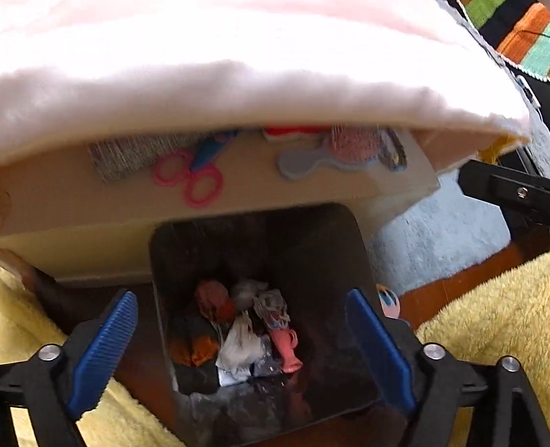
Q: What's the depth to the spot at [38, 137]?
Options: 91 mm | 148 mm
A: 91 mm
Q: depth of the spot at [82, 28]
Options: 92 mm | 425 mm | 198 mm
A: 92 mm
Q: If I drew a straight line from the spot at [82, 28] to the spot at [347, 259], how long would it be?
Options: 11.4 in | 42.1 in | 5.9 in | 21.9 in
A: 11.4 in
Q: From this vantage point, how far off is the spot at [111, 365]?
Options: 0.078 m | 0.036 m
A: 0.078 m
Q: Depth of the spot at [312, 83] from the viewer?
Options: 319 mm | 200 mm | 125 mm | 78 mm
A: 125 mm
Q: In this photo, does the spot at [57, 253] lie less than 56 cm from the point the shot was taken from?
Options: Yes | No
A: Yes
